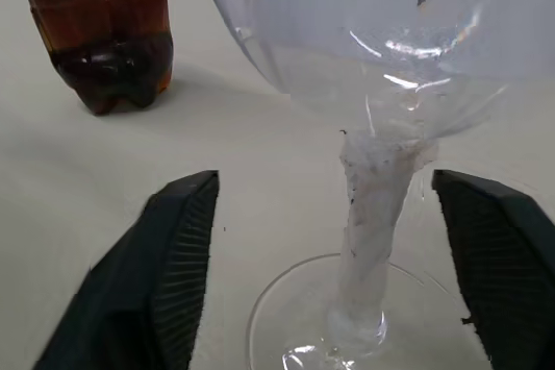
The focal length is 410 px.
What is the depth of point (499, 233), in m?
0.072
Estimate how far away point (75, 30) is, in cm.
23.0
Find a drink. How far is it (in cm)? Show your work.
Pixel: (104, 29)
Edges: (49, 54), (170, 35)
Apparent size = √((170 - 49)² + (54 - 35)²) = 122 px
Real size ≈ 7.0 cm
Depth = focal length · real size / apparent size = 410 · 7.0 / 122 = 23.5 cm
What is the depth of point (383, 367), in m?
0.122
